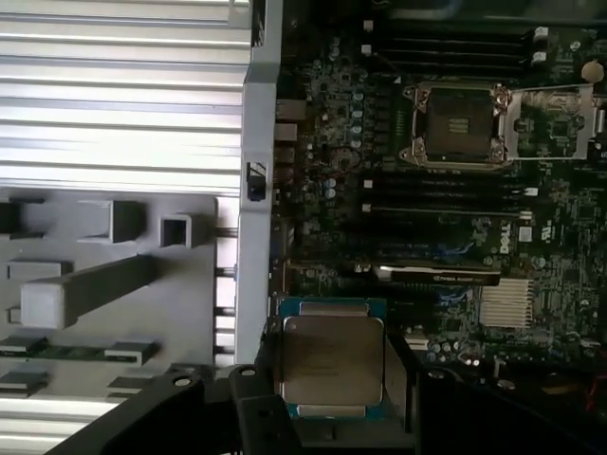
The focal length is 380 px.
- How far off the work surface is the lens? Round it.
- 0.36 meters
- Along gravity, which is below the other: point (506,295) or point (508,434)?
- point (506,295)
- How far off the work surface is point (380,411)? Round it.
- 0.21 meters
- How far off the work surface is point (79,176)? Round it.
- 0.00 meters
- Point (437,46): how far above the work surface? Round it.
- 0.03 meters
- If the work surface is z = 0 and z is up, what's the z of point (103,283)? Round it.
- 0.09 meters
